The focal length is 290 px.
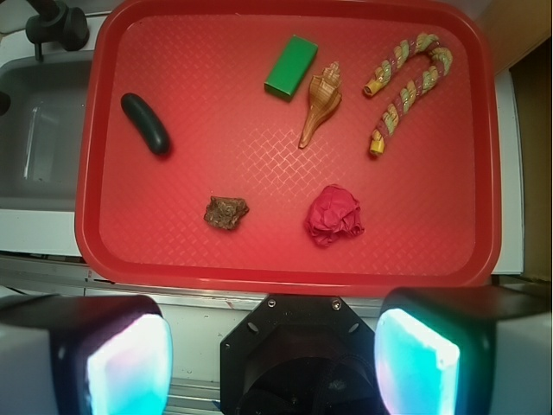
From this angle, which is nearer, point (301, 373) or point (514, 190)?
point (301, 373)

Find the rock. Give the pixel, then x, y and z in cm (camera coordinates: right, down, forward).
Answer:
(225, 212), at (-3.4, 0.1, 26.2)

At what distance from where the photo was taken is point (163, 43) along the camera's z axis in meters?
0.294

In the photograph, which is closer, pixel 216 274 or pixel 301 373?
pixel 301 373

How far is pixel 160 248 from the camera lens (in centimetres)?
28.0

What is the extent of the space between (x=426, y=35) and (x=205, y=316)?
0.361 m

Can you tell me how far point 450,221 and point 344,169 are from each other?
119 millimetres

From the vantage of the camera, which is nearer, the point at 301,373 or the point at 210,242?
the point at 301,373

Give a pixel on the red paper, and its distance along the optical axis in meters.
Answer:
(333, 215), 0.239 meters

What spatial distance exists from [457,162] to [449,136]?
28 mm

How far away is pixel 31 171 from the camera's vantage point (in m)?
0.294

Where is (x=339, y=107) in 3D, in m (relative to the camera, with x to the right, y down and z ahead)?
(0.077, -0.105, 0.285)

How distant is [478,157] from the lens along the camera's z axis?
277mm

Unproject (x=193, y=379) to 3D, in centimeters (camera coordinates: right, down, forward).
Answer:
(-6.8, 16.4, 27.3)

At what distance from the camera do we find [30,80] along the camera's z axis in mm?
301

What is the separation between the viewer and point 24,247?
0.941 feet

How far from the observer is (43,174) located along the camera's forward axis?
0.293 m

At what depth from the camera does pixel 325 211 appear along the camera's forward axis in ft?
0.793

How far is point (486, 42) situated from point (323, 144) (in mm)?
207
